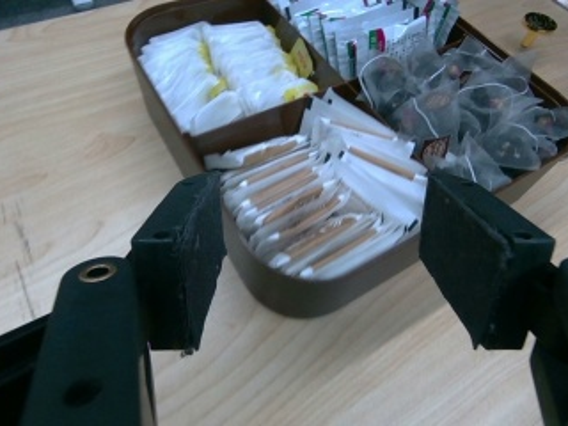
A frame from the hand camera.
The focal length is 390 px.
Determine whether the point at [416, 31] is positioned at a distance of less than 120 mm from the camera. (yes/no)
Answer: No
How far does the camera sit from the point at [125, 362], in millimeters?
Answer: 55 mm
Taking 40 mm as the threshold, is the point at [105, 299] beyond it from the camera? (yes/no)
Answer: Yes
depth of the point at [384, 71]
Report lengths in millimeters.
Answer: 264 mm
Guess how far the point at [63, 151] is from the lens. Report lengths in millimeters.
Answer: 294 mm
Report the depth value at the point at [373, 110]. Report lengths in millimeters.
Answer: 259 mm
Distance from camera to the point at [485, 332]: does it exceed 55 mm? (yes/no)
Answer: Yes
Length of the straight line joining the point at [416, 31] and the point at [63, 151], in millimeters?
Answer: 286 mm
